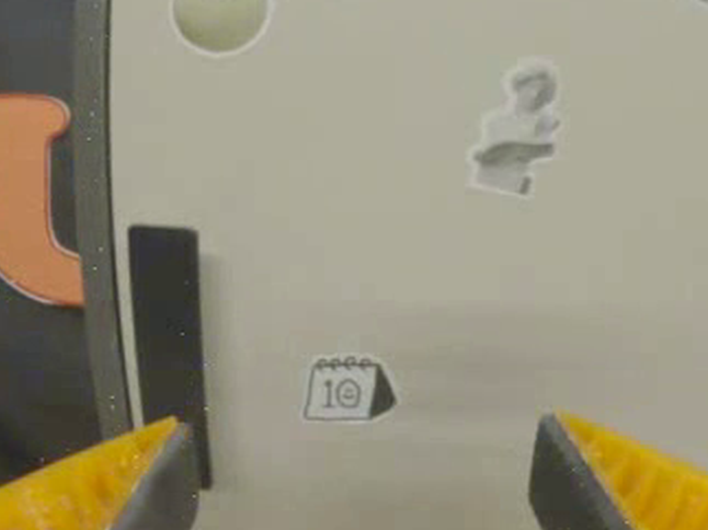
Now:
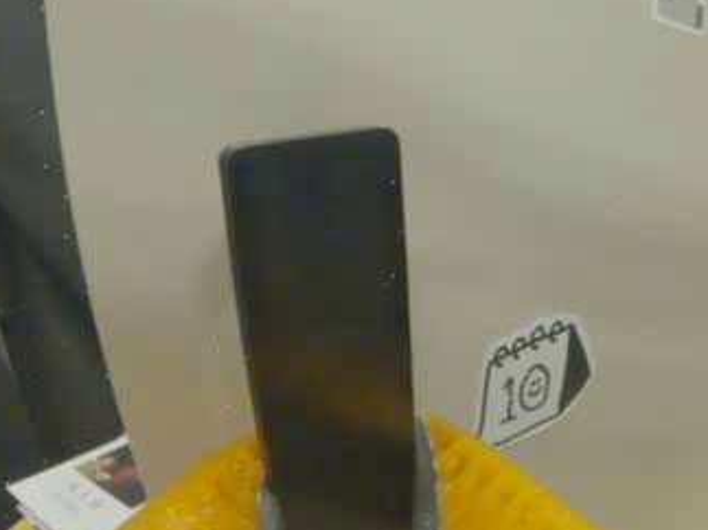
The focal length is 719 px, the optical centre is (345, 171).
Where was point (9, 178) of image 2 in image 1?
out of view
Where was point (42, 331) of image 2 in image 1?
out of view
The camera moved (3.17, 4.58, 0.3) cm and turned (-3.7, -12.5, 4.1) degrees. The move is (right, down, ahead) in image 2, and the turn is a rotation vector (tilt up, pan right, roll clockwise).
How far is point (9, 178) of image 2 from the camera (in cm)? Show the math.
Match in image 1: out of view, so can't triangulate
Estimated depth ≈ 107.9 cm
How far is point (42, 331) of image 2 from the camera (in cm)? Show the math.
Match in image 1: out of view, so can't triangulate
Estimated depth ≈ 112.1 cm
